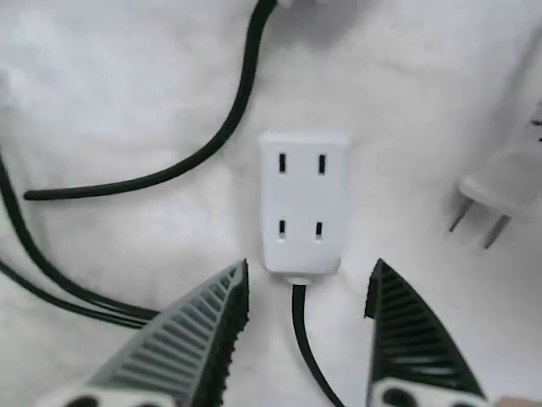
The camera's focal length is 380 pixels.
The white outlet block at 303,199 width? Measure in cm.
Approximately 2.8 cm.
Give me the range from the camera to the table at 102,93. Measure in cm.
Around 13.8 cm.
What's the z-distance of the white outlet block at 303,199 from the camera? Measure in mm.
Maybe 121 mm.
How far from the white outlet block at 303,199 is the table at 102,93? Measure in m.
It comes to 0.083 m.
